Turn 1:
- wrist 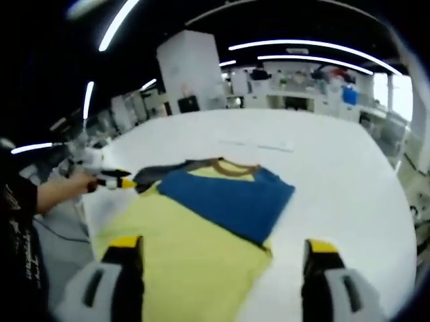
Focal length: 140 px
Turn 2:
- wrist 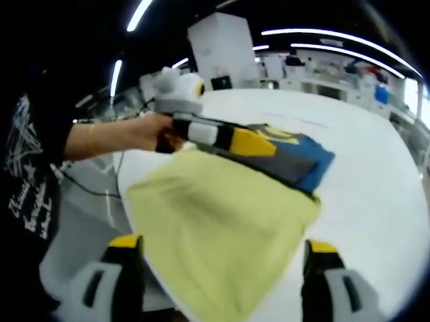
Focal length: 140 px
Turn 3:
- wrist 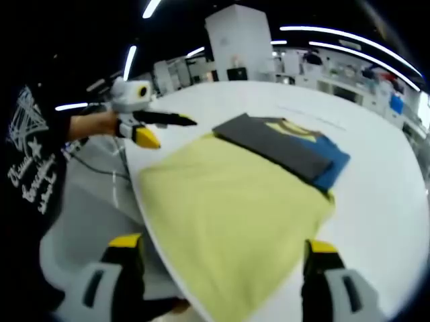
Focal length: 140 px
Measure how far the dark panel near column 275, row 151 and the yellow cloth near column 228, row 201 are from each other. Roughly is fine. Around 148 mm.
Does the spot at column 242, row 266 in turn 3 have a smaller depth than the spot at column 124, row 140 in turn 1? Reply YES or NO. YES.
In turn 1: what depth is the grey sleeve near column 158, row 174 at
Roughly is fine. Around 420 mm.
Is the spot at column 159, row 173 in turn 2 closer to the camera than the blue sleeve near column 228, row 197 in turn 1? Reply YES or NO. NO.
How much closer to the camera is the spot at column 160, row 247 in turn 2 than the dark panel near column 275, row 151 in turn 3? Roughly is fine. 87 mm.
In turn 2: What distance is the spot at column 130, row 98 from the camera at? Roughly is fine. Around 3890 mm.
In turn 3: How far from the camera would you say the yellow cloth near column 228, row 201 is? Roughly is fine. Around 220 mm.
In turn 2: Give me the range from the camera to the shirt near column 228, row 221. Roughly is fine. Around 204 mm.
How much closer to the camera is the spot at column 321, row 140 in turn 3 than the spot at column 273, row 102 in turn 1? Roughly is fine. 1936 mm.
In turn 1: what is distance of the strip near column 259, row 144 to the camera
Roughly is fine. Around 456 mm.
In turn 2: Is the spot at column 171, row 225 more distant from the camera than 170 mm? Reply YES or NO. YES.
